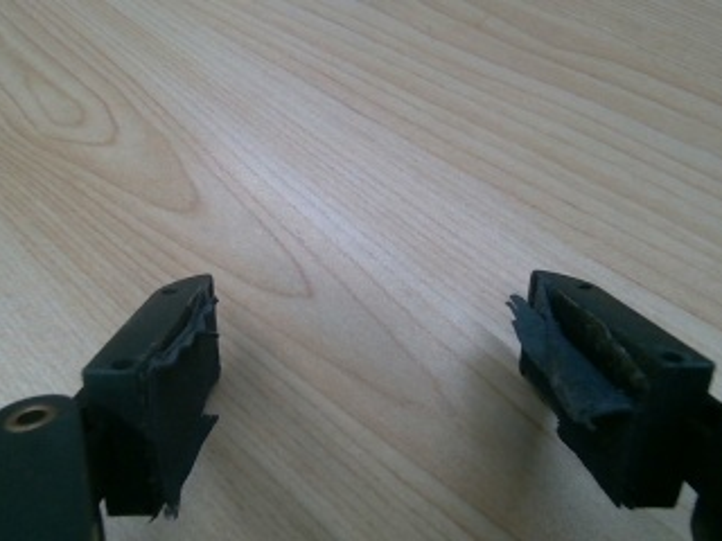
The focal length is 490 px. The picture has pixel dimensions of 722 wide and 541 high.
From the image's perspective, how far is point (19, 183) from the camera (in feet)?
0.42

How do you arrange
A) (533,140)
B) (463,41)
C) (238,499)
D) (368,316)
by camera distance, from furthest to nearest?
(463,41), (533,140), (368,316), (238,499)

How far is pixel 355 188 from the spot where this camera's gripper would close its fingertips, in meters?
0.04

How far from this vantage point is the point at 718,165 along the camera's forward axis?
0.14 m

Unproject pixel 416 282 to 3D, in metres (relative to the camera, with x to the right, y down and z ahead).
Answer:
(0.013, 0.003, 0.118)

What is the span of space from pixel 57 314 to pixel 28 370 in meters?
0.01

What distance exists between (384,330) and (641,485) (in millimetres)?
56

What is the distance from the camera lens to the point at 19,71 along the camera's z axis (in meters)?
0.15

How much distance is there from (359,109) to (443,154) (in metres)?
0.03

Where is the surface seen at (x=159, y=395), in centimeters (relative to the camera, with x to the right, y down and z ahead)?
(-2.7, 1.7, 6.3)

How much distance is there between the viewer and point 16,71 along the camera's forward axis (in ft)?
0.49

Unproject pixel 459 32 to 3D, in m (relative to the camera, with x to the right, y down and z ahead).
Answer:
(0.033, -0.081, 0.168)

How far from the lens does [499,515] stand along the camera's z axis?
3.68 inches

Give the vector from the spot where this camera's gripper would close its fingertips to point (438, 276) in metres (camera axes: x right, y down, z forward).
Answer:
(0.017, -0.005, 0.006)

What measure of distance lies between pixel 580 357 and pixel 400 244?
56mm

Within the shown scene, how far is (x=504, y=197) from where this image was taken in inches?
5.22

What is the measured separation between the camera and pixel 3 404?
0.10m

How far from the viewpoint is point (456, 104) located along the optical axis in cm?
15.0

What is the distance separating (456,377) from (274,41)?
0.12 m

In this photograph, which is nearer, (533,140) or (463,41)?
(533,140)

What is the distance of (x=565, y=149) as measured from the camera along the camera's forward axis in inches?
5.61

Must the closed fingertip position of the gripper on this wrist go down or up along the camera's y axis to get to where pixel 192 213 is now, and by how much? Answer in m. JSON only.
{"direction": "up", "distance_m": 0.022}

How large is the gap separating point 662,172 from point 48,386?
163 millimetres

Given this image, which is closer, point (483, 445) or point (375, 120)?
point (483, 445)

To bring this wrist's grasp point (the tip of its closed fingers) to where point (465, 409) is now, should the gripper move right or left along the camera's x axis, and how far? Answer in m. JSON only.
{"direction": "right", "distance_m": 0.020}

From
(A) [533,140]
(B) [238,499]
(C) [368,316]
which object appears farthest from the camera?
(A) [533,140]

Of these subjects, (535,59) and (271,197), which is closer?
(271,197)
